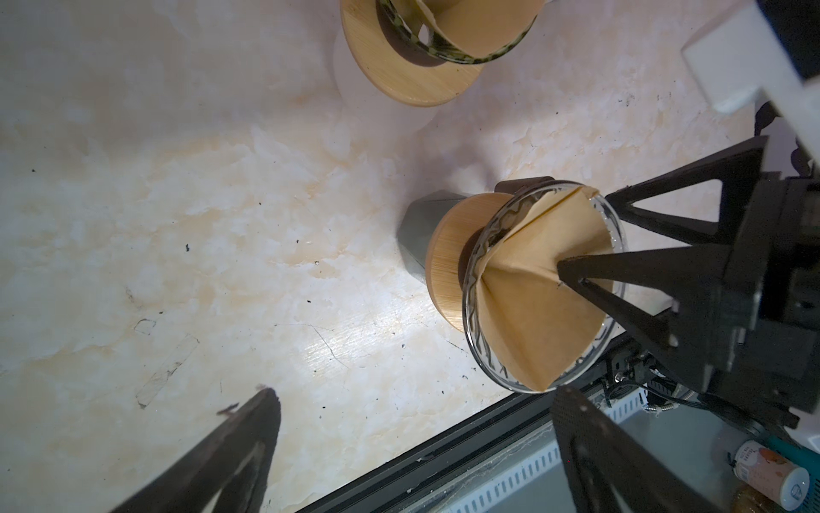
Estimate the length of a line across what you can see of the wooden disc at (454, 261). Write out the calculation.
True size ≈ 8.0 cm
Endpoints: (437, 309), (480, 193)
Apparent size = √((480 - 437)² + (309 - 193)²) = 124 px
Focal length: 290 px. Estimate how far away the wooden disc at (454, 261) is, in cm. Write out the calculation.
Depth = focal length × true size / apparent size = 290 × 8.0 / 124 = 18.7 cm
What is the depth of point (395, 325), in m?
0.306
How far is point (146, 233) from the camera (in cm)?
23.0
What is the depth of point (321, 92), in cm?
25.5
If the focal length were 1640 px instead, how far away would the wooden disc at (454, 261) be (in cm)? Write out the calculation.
Depth = focal length × true size / apparent size = 1640 × 8.0 / 124 = 105.8 cm
